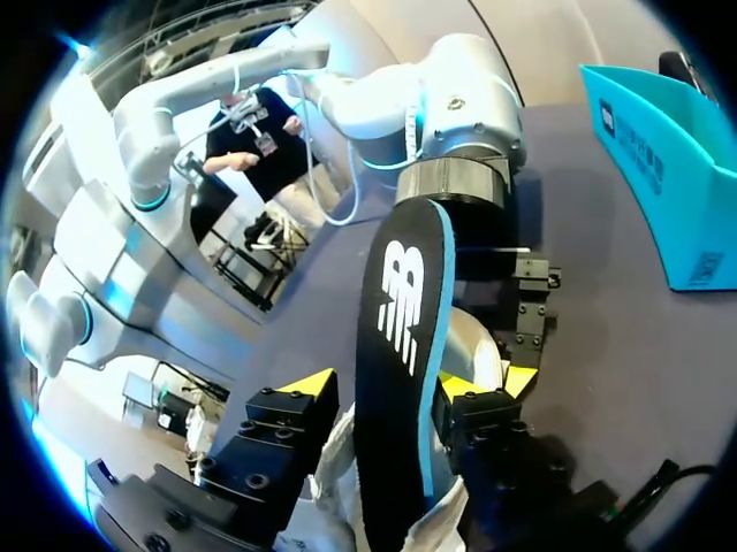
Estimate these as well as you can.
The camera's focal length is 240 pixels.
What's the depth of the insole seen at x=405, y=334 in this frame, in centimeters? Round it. Approximately 10 centimeters.
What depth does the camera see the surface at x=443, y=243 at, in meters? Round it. It's about 0.10 meters away.
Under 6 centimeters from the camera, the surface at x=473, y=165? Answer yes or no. No.
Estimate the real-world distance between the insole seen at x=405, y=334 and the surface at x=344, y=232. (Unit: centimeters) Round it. Close to 42 centimeters.
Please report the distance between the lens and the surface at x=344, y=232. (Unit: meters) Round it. 0.49 meters or so.
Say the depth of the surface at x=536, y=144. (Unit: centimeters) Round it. Close to 33 centimeters.
